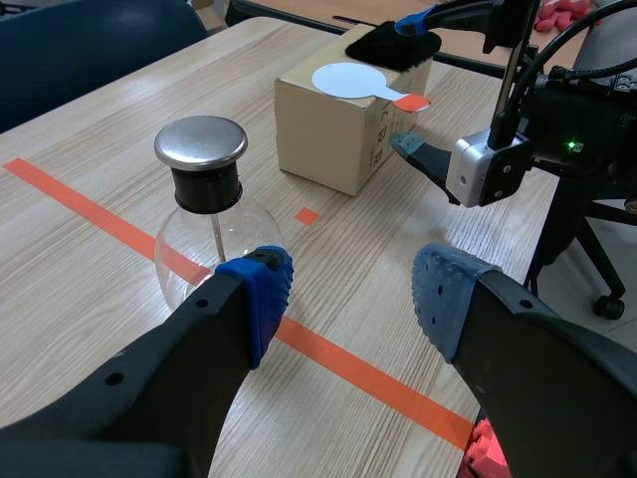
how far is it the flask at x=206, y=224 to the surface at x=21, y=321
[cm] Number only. 19.5
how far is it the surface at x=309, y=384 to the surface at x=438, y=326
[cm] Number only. 17.2
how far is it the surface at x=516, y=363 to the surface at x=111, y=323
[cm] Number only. 30.3
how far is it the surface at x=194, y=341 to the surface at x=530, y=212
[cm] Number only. 40.4
